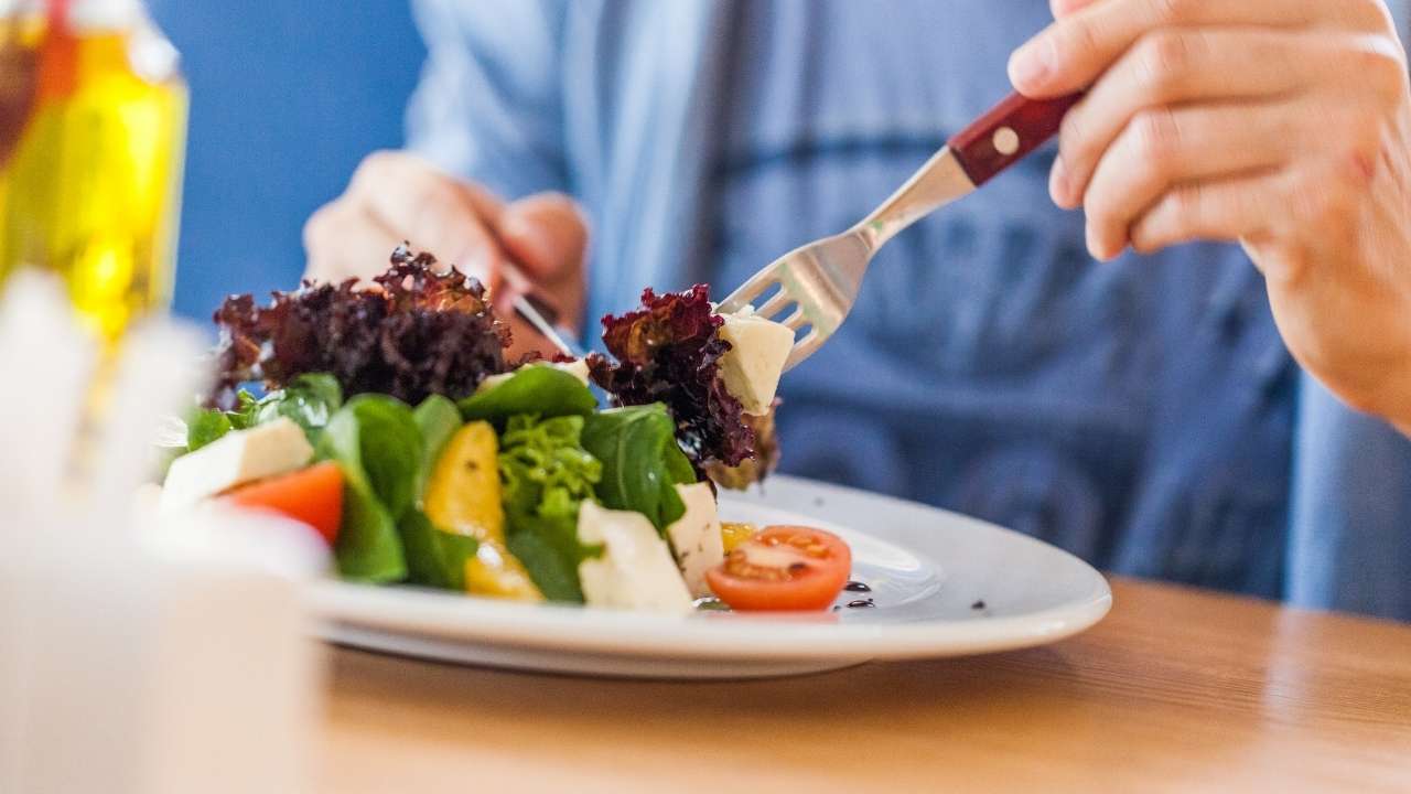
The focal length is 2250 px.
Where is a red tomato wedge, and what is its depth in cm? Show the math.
Position in the image: (784, 569)
Edge pixels: (707, 582), (851, 559)
Size in the image = √((851 - 707)² + (582 - 559)²) = 146 px
Physical size ≈ 4.2 cm
Depth = focal length · physical size / size in the image = 2250 · 4.2 / 146 = 64.7 cm
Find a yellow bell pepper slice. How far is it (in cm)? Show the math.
Position in the image: (477, 512)
Edge pixels: (456, 431), (503, 597)
Size in the image = √((503 - 456)² + (597 - 431)²) = 173 px
Physical size ≈ 4.6 cm
Depth = focal length · physical size / size in the image = 2250 · 4.6 / 173 = 59.8 cm
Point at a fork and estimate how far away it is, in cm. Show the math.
Position in the image: (917, 199)
Edge pixels: (762, 317), (1076, 94)
Size in the image = √((1076 - 762)² + (317 - 94)²) = 385 px
Physical size ≈ 13.8 cm
Depth = focal length · physical size / size in the image = 2250 · 13.8 / 385 = 80.6 cm
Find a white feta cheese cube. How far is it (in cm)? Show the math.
Position in the image: (236, 462)
Edge pixels: (162, 491), (303, 437)
Size in the image = √((303 - 162)² + (491 - 437)²) = 151 px
Physical size ≈ 4.0 cm
Depth = focal length · physical size / size in the image = 2250 · 4.0 / 151 = 59.6 cm
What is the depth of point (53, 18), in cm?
66.3
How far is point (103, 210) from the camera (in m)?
0.708
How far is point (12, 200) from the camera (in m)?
0.690
